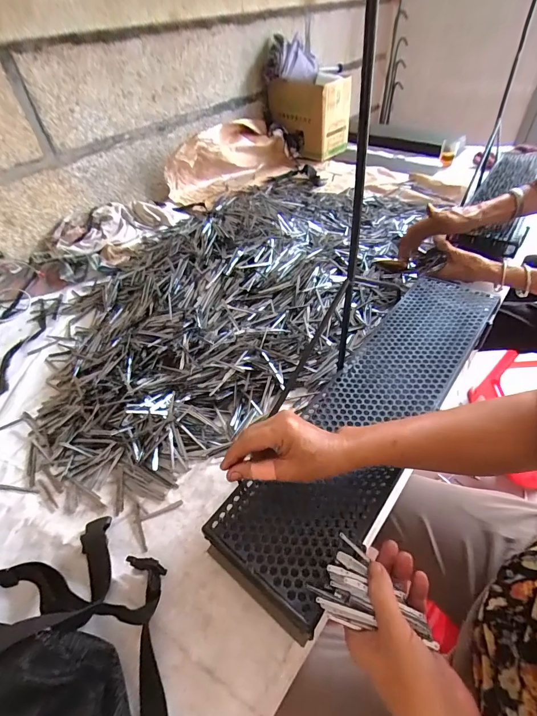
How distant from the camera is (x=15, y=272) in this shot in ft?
2.779

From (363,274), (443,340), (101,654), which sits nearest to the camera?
(101,654)

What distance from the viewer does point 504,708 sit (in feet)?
0.956

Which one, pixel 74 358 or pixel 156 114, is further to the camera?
pixel 156 114

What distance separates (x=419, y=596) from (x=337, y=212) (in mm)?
960

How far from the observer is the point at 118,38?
0.915 metres

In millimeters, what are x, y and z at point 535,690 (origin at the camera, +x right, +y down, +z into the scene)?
(216, 268, 274)

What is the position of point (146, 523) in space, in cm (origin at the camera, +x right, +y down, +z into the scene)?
(-16.1, 21.8, 44.6)

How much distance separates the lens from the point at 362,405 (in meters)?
0.472

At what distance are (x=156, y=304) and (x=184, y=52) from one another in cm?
96.2

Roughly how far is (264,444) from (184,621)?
0.721 ft

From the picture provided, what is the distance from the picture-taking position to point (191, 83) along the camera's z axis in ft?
3.687

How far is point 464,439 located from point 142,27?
48.97 inches

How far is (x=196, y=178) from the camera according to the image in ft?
3.945

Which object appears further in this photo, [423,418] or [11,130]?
[11,130]

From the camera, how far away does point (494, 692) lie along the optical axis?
12.22 inches

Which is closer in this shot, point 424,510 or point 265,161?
point 424,510

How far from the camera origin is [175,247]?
29.00 inches

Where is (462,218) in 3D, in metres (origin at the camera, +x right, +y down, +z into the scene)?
(0.403, -0.290, 0.706)

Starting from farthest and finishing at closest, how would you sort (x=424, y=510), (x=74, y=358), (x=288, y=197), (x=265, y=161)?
(x=265, y=161)
(x=288, y=197)
(x=74, y=358)
(x=424, y=510)

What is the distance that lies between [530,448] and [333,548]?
21.9 cm

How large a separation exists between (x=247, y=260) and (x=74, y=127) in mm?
697

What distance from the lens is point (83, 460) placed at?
1.686 ft
